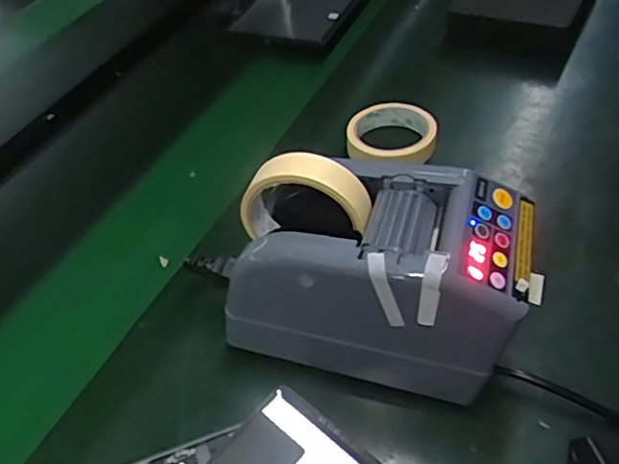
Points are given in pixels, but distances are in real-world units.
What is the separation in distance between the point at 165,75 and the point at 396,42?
1.156 feet

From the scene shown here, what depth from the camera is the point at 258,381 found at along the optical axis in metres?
0.444

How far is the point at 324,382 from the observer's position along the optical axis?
43.7 centimetres

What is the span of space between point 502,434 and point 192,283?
0.920ft

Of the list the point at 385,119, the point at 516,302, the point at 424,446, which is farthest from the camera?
the point at 385,119

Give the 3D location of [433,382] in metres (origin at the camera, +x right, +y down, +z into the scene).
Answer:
(0.088, 0.107, 0.411)

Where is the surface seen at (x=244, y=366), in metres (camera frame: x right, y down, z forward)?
(-0.052, 0.107, 0.455)

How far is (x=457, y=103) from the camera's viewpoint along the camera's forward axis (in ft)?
2.691

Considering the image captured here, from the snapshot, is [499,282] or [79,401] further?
[79,401]

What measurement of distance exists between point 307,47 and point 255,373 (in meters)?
0.486

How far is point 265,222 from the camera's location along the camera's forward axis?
0.436 meters

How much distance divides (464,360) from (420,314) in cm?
5.0

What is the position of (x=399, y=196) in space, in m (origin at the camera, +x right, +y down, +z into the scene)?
(0.063, -0.025, 0.406)

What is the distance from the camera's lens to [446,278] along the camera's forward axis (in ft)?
1.113

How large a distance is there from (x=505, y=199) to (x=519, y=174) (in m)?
0.222

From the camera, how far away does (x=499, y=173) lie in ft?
2.013

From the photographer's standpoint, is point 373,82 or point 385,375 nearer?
point 385,375

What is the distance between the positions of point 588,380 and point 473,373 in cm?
12.1

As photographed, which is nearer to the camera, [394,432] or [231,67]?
[394,432]

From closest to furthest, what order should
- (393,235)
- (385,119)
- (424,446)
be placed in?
(393,235)
(424,446)
(385,119)

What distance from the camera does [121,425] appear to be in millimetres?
448

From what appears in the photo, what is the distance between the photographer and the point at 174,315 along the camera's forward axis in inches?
19.69

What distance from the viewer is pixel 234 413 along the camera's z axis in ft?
1.423
